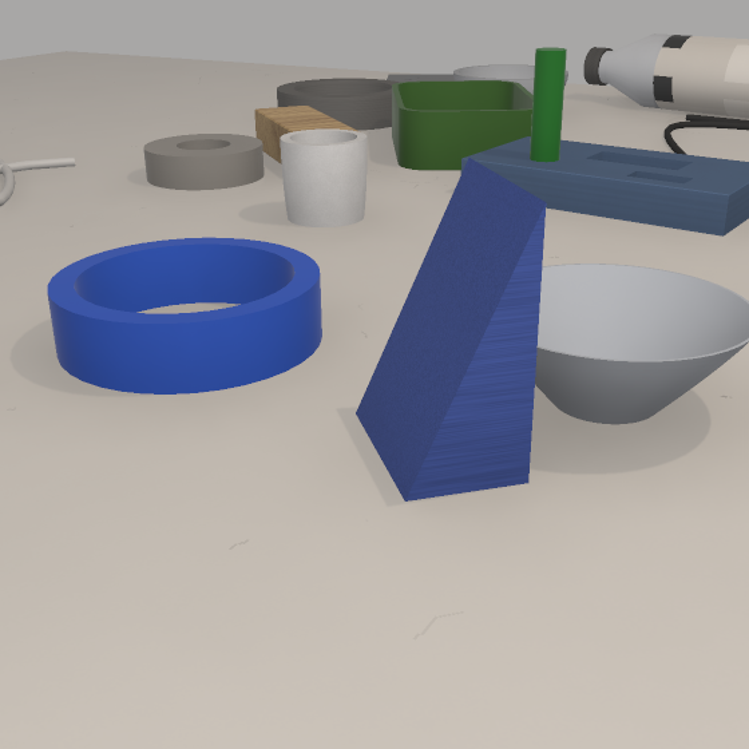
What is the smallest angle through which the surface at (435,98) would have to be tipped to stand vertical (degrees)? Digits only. 0
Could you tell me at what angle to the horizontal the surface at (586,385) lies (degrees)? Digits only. 51
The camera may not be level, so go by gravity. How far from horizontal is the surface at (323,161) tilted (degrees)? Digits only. 89
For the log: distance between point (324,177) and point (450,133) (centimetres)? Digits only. 14.4
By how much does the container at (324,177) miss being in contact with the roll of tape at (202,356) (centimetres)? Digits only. 10.2
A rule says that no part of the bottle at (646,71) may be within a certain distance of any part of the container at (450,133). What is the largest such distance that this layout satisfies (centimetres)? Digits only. 13.5
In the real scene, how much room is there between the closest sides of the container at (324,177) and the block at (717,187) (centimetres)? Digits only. 6.4
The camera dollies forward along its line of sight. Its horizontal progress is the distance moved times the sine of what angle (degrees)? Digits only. 66
